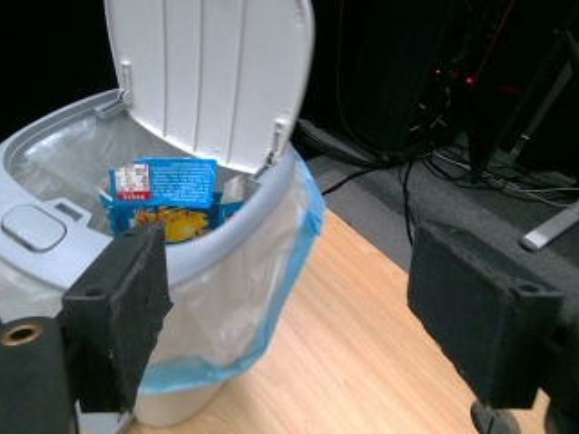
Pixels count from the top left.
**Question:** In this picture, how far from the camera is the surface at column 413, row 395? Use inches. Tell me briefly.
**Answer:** Around 17.0 inches.

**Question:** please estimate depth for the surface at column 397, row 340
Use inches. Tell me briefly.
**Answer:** I'd estimate 18.8 inches.

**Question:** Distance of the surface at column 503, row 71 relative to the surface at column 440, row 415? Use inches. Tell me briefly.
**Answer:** Looks like 64.9 inches.

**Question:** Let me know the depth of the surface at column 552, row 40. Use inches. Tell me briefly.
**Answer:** Maybe 51.7 inches.

